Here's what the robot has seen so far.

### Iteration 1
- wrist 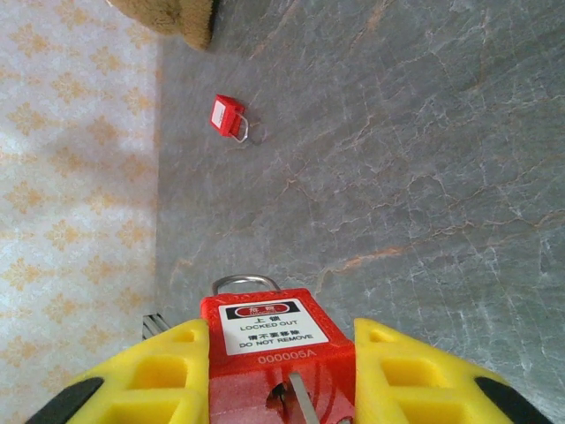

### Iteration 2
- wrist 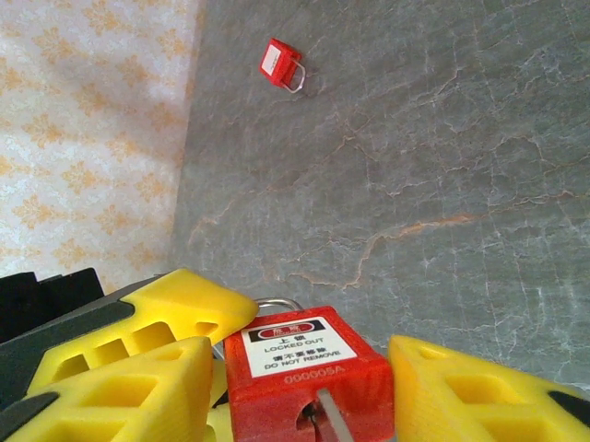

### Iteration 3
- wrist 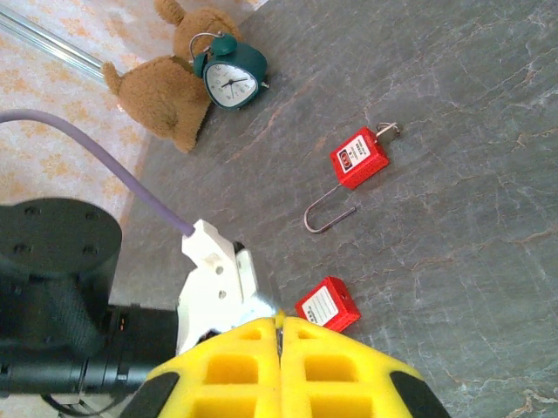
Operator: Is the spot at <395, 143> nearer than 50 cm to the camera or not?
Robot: Yes.
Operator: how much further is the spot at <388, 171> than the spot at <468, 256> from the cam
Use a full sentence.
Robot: With the spot at <468, 256> set to zero depth, the spot at <388, 171> sits at 6.9 cm.
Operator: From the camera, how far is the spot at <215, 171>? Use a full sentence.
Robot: By my estimate, the spot at <215, 171> is 53.1 cm from the camera.
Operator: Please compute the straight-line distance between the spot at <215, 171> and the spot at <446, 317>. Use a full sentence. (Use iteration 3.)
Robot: A string stretched from the spot at <215, 171> to the spot at <446, 317> would measure 39.1 cm.
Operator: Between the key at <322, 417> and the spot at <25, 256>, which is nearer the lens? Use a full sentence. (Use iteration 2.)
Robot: Comparing the spot at <25, 256> and the key at <322, 417>, the smaller distance from the camera belongs to the key at <322, 417>.
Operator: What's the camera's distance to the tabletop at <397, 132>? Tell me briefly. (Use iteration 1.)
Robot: The depth of the tabletop at <397, 132> is 23.1 cm.
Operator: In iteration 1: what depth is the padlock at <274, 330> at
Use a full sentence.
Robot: In camera coordinates, the padlock at <274, 330> has a depth of 8.6 cm.
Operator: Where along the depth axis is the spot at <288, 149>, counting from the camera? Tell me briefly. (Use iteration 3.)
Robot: The spot at <288, 149> is at a depth of 41.8 cm.
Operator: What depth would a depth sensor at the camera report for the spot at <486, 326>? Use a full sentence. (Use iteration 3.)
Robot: Seen from the camera, the spot at <486, 326> lies at a depth of 21.4 cm.
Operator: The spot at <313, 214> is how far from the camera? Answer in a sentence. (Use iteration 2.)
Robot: The distance from the camera to the spot at <313, 214> comes out to 33.8 cm.
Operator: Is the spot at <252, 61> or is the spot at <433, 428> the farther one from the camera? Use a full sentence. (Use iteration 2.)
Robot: Checking the spot at <252, 61> against the spot at <433, 428>, the farther from the camera turns out to be the spot at <252, 61>.
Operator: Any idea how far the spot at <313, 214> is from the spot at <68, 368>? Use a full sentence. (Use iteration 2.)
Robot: Taking depth into account, the spot at <313, 214> and the spot at <68, 368> are 25.4 cm apart.
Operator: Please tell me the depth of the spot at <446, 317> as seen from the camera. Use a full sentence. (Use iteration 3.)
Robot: In camera coordinates, the spot at <446, 317> has a depth of 23.2 cm.
